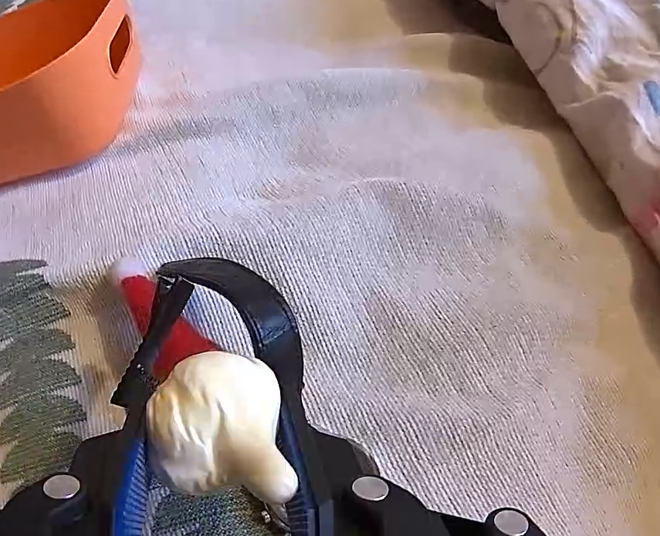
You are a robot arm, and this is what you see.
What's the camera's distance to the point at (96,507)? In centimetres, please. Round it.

6 centimetres

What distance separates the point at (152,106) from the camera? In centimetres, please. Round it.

26 centimetres

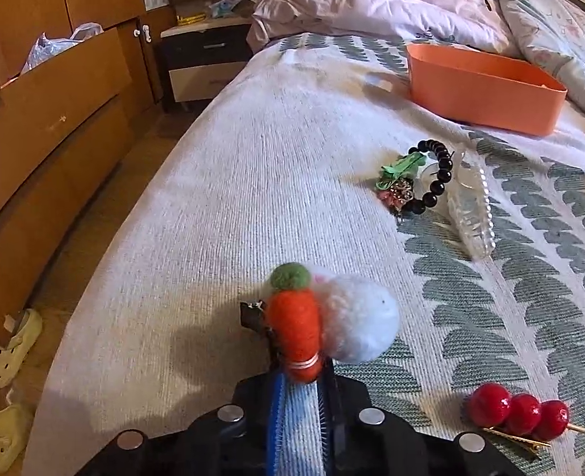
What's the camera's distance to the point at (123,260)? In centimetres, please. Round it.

20 centimetres

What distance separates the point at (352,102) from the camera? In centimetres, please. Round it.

33 centimetres

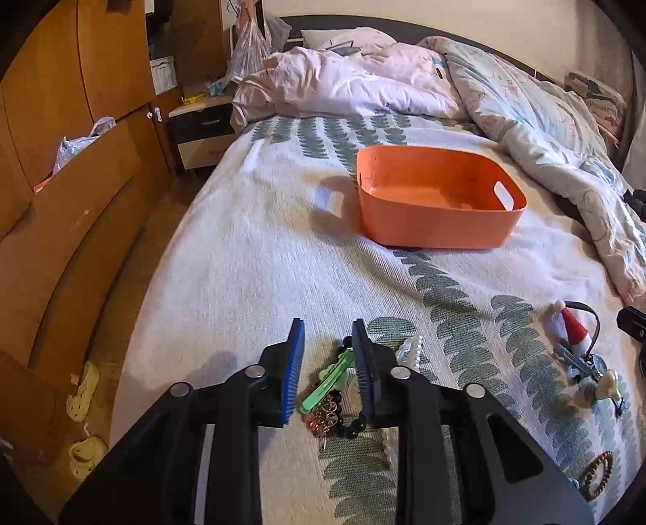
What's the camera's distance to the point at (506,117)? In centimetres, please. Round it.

47 centimetres

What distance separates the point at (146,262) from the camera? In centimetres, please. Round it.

84 centimetres

